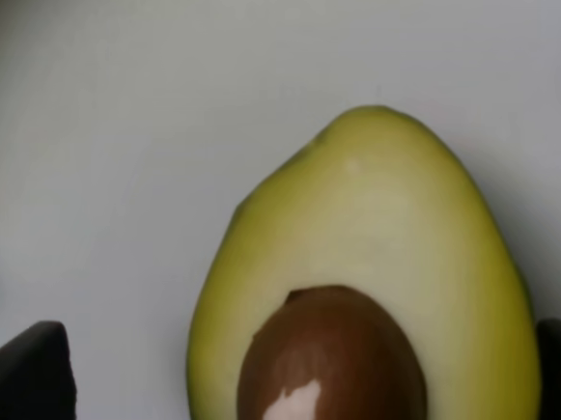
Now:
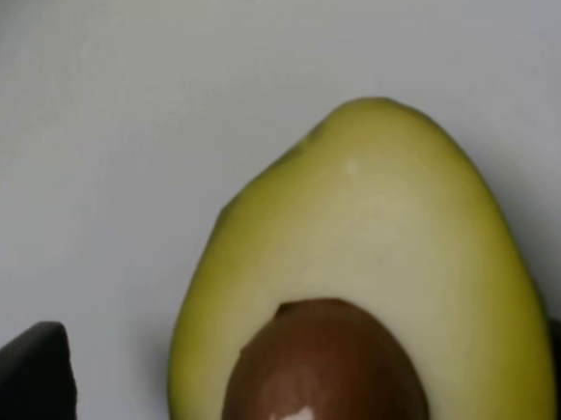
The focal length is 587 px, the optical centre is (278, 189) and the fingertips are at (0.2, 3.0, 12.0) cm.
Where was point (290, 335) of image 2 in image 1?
[298, 317]
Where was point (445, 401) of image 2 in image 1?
[441, 381]
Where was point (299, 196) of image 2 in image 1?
[305, 193]
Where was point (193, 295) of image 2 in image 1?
[210, 287]
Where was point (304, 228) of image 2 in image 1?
[310, 222]
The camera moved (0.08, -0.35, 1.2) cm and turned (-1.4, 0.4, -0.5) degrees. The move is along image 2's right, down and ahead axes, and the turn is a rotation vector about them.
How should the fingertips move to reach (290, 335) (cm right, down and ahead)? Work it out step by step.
Same point in image 1: (298, 317)
Lens distortion: small
With the camera's turn undone = (298, 317) rotated by (1.4, -0.4, 0.5) degrees = (293, 302)
Shift in y = 302 - 335 = -33 px
Pixels from centre = 302 - 189 = 113 px
Depth = (focal length · move down - pixels from centre · move ahead) / shift = (587 · (-0.35) - 113 · 1.2) / (-33) = (-205.45 - 135.6) / (-33) = -341.05 / (-33) = 10.3 cm
Right of the camera = (x - centre x) · depth / focal length = (290 - 278) · 10.3 / 587 = 0.2 cm
Down from the camera = (y - centre y) · depth / focal length = (335 - 189) · 10.3 / 587 = 2.6 cm
Offset = (right, down, depth) - fingertips = (0.2, 2.6, 10.3) - (0.2, 3.0, 12.0) = (0.0, -0.4, -1.7) cm
Between the fingers? maybe
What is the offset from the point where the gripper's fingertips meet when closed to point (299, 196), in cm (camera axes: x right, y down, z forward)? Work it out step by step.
Same point in image 1: (305, 193)
Lens distortion: small
With the camera's turn undone = (305, 193) rotated by (1.4, -0.4, 0.5) degrees = (301, 179)
Shift in y = 179 - 196 = -17 px
Pixels from centre = 179 - 189 = -10 px
Depth = (focal length · move down - pixels from centre · move ahead) / shift = (587 · (-0.35) - (-10) · 1.2) / (-17) = (-205.45 - (-12)) / (-17) = -193.45 / (-17) = 11.4 cm
Right of the camera = (x - centre x) · depth / focal length = (299 - 278) · 11.4 / 587 = 0.4 cm
Down from the camera = (y - centre y) · depth / focal length = (196 - 189) · 11.4 / 587 = 0.1 cm
Offset = (right, down, depth) - fingertips = (0.4, 0.1, 11.4) - (0.2, 3.0, 12.0) = (0.2, -2.9, -0.6) cm
Between the fingers? no
